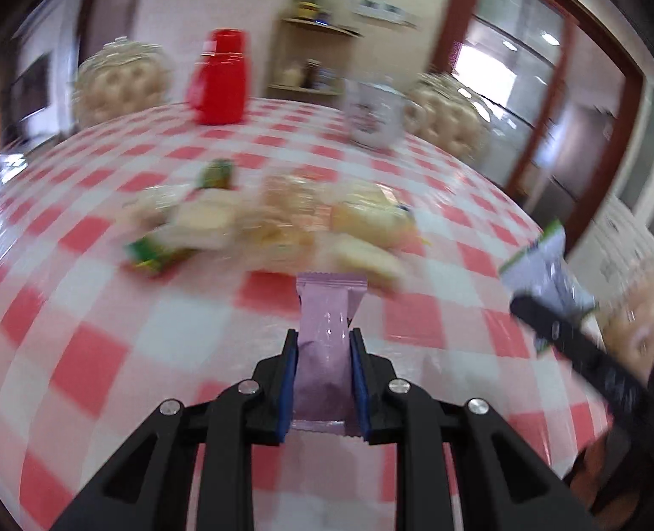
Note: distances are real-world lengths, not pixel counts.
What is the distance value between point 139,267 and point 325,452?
192 mm

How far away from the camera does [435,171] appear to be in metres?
0.52

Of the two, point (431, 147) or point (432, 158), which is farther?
point (431, 147)

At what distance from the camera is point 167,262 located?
0.571 feet

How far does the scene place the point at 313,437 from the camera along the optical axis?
12.1 centimetres

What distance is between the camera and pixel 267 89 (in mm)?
1025

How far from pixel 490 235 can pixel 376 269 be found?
26.7 cm

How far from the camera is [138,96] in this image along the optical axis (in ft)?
2.52

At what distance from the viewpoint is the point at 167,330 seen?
14.5 centimetres

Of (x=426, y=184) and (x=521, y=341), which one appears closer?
(x=521, y=341)

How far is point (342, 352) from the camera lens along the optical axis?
0.10 metres

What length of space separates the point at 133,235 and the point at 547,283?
1.079 feet

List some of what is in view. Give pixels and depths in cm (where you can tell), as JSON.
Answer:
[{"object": "red-and-white checked tablecloth", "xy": [92, 367]}, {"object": "red jug", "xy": [218, 78], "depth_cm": 41.1}, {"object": "pale purple snack bar", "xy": [326, 334], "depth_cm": 10.9}, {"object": "silver packet", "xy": [546, 269], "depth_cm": 11.8}, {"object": "white teapot", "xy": [374, 117], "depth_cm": 46.1}]

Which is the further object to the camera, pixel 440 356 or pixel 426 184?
pixel 426 184

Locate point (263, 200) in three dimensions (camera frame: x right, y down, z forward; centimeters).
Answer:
(-4.9, -5.0, 19.5)

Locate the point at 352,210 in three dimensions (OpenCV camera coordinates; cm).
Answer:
(2.2, -4.8, 22.6)

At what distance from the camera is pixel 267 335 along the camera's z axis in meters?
0.16
